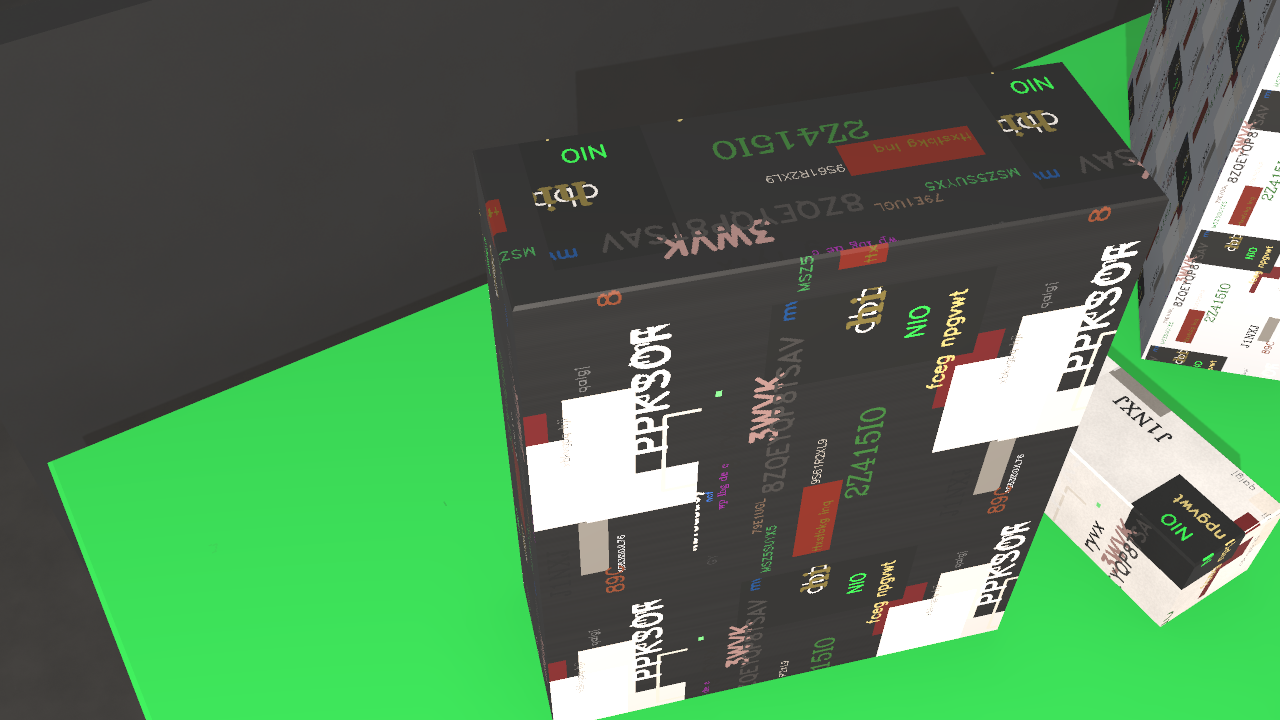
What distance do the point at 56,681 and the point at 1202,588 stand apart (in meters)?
1.116

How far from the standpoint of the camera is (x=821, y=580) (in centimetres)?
41.1

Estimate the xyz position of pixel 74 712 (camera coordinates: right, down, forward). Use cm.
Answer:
(-53.2, 33.2, 122.8)

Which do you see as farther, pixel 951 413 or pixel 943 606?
pixel 943 606

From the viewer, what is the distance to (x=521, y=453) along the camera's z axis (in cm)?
34.9

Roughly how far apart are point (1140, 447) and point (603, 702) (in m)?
0.213

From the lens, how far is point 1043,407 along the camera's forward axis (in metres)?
0.369

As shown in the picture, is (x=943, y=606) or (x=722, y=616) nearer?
(x=722, y=616)

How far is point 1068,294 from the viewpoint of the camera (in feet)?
1.096

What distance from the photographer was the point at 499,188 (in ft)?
1.040

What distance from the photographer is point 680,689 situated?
44.2 centimetres

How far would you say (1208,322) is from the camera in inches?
20.92

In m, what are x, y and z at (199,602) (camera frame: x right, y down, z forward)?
(-0.160, 0.088, 0.474)

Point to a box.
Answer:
[798, 371]

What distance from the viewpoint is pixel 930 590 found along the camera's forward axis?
1.420 ft

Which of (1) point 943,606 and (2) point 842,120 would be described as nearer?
(2) point 842,120

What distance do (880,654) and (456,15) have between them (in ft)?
0.964

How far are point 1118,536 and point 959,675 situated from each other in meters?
0.077
